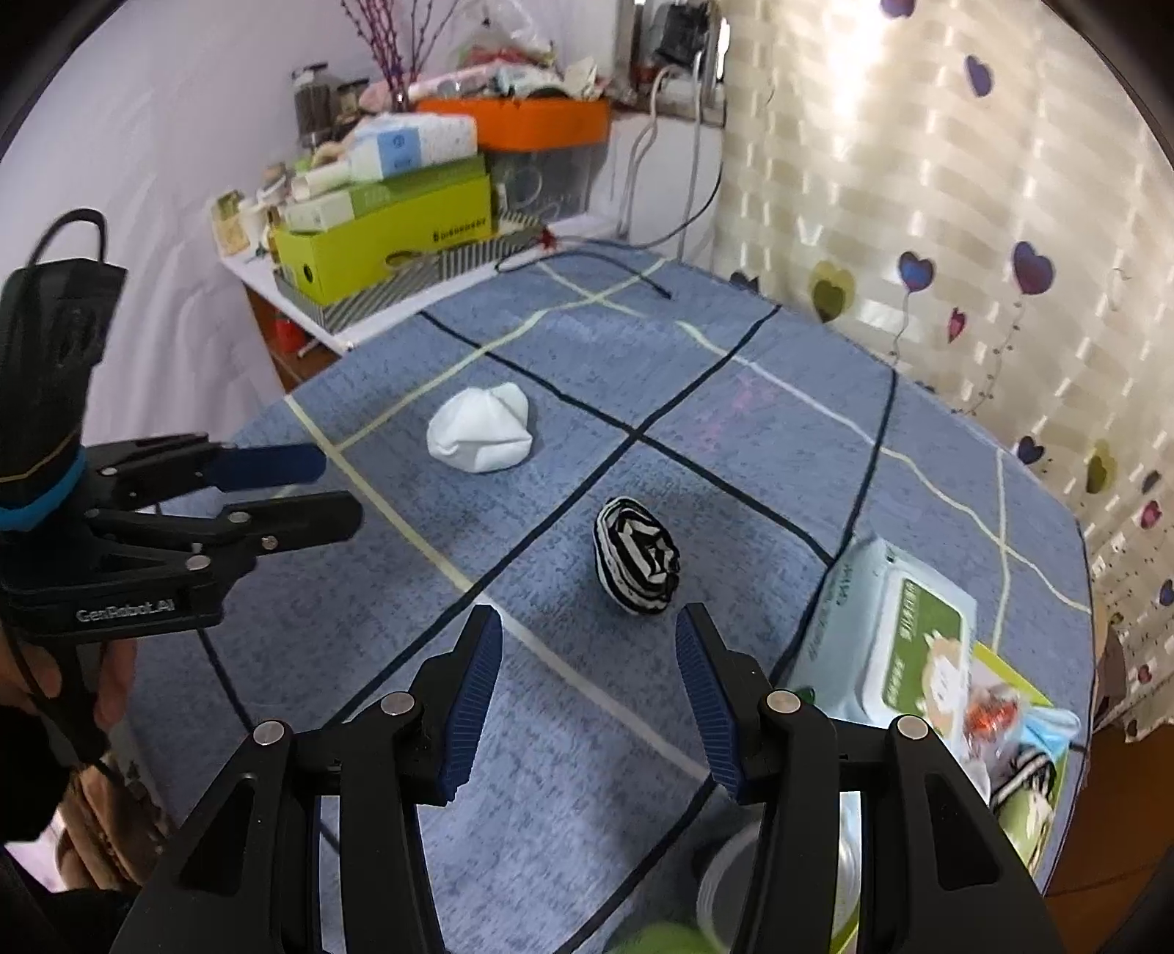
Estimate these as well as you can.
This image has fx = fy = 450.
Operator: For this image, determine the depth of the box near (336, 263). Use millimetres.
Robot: The depth of the box near (336, 263) is 406 mm.
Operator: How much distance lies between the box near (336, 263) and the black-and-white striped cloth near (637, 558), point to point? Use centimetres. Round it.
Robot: distance from the box near (336, 263) to the black-and-white striped cloth near (637, 558) is roughly 46 cm
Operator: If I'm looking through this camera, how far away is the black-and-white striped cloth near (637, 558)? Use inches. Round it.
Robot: From where the picture was taken, the black-and-white striped cloth near (637, 558) is about 9 in away.
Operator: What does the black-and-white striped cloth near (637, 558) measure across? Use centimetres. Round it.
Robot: The physical width of the black-and-white striped cloth near (637, 558) comes out to 5 cm.
